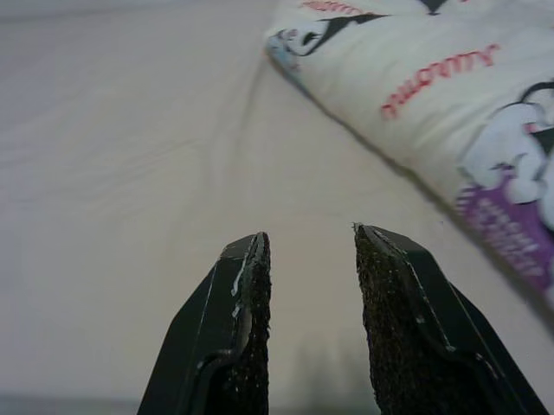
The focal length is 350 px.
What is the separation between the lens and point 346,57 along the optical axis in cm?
45.9

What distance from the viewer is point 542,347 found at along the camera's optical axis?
305 mm

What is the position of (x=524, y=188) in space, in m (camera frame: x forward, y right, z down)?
(0.291, 0.203, -0.016)

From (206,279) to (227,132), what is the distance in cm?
49.8

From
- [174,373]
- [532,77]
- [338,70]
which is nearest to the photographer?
[174,373]

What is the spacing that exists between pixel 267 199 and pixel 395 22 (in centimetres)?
27.7

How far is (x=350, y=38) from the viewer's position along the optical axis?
1.517 feet

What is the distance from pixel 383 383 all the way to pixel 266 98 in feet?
1.828

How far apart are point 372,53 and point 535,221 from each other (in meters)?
0.270

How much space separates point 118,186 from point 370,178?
1.163ft

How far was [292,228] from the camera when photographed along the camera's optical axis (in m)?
0.420

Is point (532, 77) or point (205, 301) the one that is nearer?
point (205, 301)

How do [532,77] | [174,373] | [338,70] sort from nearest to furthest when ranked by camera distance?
1. [174,373]
2. [532,77]
3. [338,70]

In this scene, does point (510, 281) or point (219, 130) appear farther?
point (219, 130)

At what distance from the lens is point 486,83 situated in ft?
1.159

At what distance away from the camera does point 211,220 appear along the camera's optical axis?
44.7 cm

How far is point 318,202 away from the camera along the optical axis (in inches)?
17.21

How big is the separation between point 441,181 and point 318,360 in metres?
0.218

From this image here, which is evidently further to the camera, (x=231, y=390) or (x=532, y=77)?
(x=532, y=77)

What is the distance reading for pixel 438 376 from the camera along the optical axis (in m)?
0.062

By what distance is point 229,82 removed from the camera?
0.639m

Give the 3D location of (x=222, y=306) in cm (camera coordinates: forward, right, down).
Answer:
(6.9, -1.1, 1.9)

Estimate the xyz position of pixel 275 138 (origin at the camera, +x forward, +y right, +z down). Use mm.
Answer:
(524, -6, -102)
